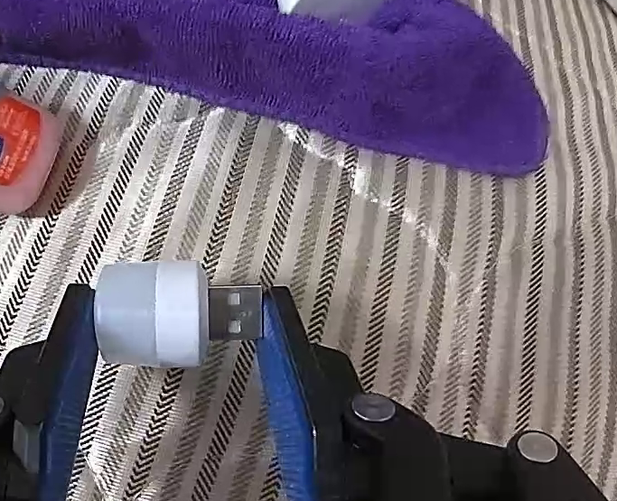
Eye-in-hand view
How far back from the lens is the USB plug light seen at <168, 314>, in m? 0.106
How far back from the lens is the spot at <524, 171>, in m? 0.168
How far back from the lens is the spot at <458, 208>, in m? 0.164
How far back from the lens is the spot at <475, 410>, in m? 0.143
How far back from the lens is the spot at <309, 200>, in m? 0.159
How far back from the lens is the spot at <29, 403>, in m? 0.075
